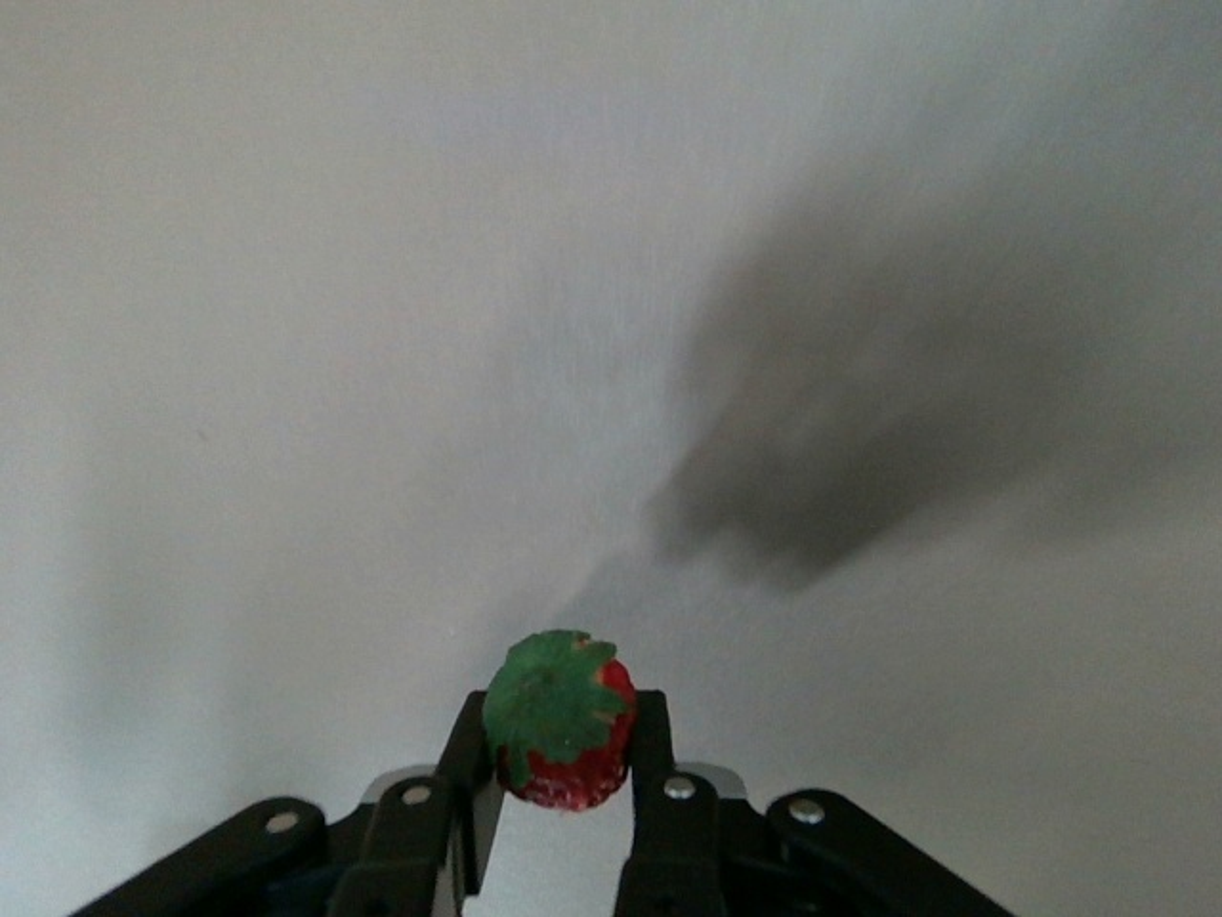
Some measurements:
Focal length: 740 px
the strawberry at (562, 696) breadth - 2.9 cm
